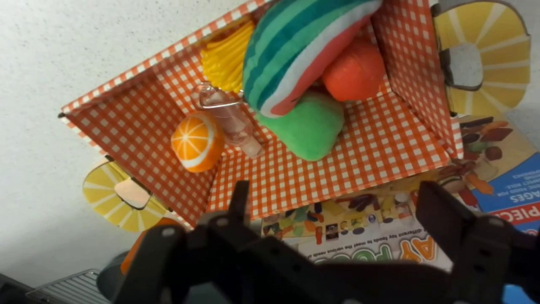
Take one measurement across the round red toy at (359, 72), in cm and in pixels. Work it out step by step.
Real size ≈ 5.0 cm
Edges: (335, 98), (379, 52)
Size in pixels = √((379 − 335)² + (98 − 52)²) = 64 px
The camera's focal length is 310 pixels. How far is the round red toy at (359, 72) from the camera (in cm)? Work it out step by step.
Depth = focal length × real size / size in pixels = 310 × 5.0 / 64 = 24.2 cm
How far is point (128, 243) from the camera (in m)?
0.556
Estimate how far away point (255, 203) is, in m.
0.309
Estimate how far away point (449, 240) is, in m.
0.130
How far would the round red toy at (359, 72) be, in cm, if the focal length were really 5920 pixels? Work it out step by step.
Depth = focal length × real size / size in pixels = 5920 × 5.0 / 64 = 462.5 cm
